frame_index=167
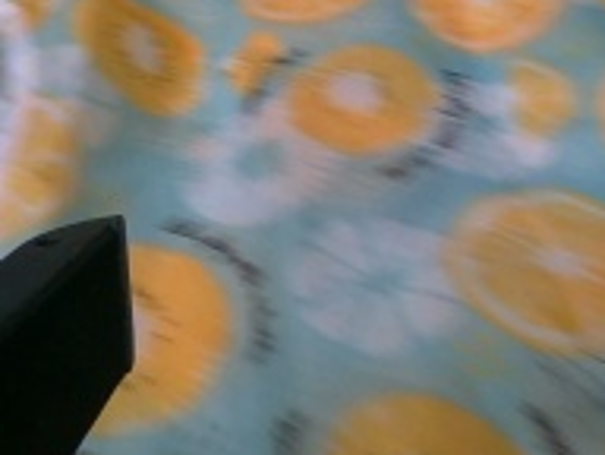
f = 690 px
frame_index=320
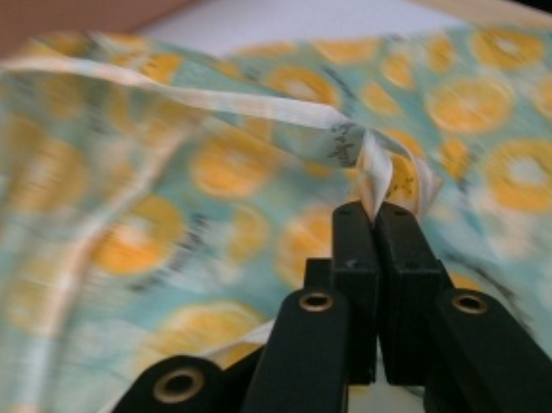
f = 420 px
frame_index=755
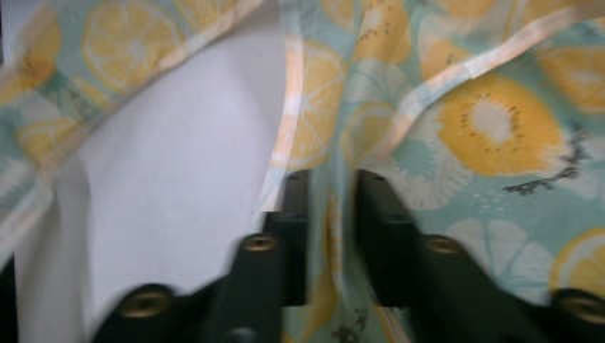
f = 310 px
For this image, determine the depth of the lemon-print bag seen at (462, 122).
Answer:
12.1 centimetres
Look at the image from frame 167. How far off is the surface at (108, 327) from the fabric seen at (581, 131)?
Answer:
14.0 centimetres
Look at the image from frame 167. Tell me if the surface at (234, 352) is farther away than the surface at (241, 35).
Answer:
no
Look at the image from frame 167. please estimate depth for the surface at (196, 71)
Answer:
21.7 centimetres
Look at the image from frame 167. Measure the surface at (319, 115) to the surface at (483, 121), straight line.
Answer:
4.7 centimetres
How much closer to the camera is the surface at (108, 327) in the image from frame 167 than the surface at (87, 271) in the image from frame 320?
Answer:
10.0 centimetres
